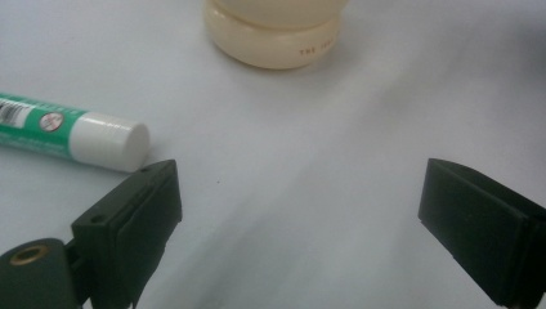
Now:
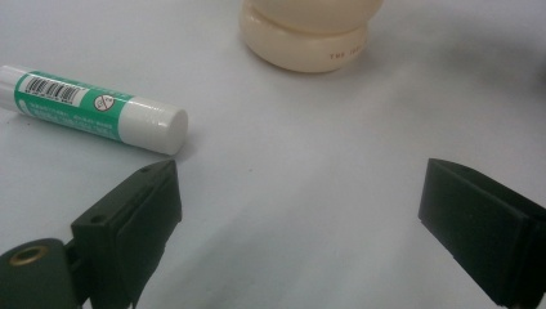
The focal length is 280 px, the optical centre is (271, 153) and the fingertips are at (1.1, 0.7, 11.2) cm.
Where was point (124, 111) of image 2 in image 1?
[74, 129]
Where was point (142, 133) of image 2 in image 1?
[97, 151]
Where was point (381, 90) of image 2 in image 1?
[359, 85]
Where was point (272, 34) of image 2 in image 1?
[238, 30]
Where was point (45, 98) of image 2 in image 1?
out of view
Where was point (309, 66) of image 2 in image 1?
[279, 63]
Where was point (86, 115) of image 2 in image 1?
[33, 136]
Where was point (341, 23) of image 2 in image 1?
[310, 18]
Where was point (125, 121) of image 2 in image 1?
[77, 140]
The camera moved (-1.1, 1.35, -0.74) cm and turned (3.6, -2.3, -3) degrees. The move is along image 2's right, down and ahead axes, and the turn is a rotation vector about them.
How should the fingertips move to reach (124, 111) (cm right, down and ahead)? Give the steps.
Same point in image 1: (74, 129)
Lens distortion: small
With the camera's turn undone = (74, 129) rotated by (-3.6, 2.3, 3) degrees = (92, 137)
Disparity in x = 92 - 124 = -32 px
Pixels from centre = 92 - 271 = -179 px
Depth = (focal length * move right - pixels from centre * move ahead) / disparity = (280 * (-1.1) - (-179) * (-0.74)) / (-32) = (-308 - 132.46) / (-32) = -440.46 / (-32) = 13.8 cm
Right of the camera: about -7.4 cm
Down from the camera: about -2.1 cm
Offset = (right, down, depth) - fingertips = (-7.4, -2.1, 13.8) - (1.1, 0.7, 11.2) = (-8.5, -2.8, 2.6) cm
Would closing now pinch that exact spot? no
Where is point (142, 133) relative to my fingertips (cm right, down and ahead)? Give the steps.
Same point in image 1: (97, 151)
Lens distortion: small
With the camera's turn undone = (97, 151) rotated by (-3.6, 2.3, 3) degrees = (112, 160)
Disparity in x = 112 - 142 = -30 px
Pixels from centre = 112 - 271 = -159 px
Depth = (focal length * move right - pixels from centre * move ahead) / disparity = (280 * (-1.1) - (-159) * (-0.74)) / (-30) = (-308 - 117.66) / (-30) = -425.66 / (-30) = 14.2 cm
Right of the camera = (x - centre x) * depth / focal length = (142 - 271) * 14.2 / 280 = -6.5 cm
Down from the camera = (y - centre y) * depth / focal length = (133 - 153) * 14.2 / 280 = -1.0 cm
Offset = (right, down, depth) - fingertips = (-6.5, -1.0, 14.2) - (1.1, 0.7, 11.2) = (-7.6, -1.7, 3.0) cm
Would closing now pinch that exact spot? no
